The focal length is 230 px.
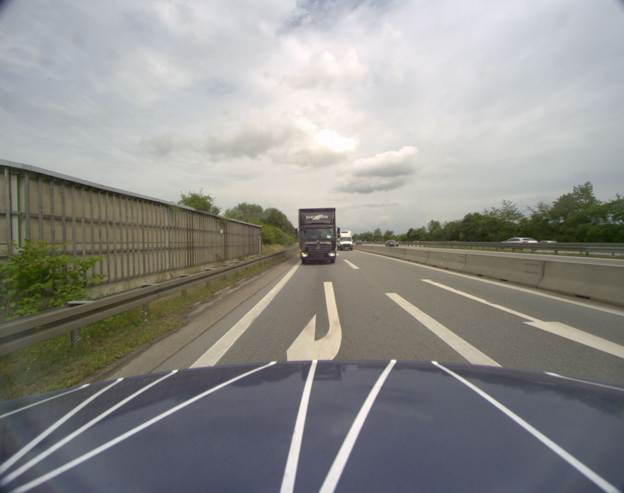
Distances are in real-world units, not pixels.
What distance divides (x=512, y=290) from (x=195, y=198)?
12333mm

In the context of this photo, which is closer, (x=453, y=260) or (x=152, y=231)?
(x=152, y=231)

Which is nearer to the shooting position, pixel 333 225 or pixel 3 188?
pixel 3 188

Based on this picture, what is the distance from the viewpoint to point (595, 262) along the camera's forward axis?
12.9 meters

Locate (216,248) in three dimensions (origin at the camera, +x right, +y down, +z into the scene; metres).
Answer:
(-5.07, 0.09, 12.35)

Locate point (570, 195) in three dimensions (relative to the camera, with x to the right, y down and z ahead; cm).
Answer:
(4847, -960, 4274)

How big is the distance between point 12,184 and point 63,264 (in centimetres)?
164

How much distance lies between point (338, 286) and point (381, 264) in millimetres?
7333

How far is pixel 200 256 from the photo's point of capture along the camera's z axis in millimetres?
10859

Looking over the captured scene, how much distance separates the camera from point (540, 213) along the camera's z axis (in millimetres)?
55079

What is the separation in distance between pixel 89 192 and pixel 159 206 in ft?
7.98

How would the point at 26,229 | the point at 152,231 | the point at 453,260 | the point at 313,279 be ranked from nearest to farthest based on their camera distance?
the point at 26,229, the point at 152,231, the point at 313,279, the point at 453,260

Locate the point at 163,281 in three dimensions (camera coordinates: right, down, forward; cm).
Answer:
(-516, 123, 820)

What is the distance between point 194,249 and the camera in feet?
33.5

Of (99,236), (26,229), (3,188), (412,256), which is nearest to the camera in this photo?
(3,188)

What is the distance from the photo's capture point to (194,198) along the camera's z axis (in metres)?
10.5

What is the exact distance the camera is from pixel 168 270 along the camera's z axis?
8.51m

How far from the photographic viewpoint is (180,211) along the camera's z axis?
9060 millimetres

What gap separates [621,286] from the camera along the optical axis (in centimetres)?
481

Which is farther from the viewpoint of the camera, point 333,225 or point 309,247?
point 333,225

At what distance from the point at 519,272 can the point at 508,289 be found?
66 centimetres

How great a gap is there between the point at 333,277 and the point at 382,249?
572 inches

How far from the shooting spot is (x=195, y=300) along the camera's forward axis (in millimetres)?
6437
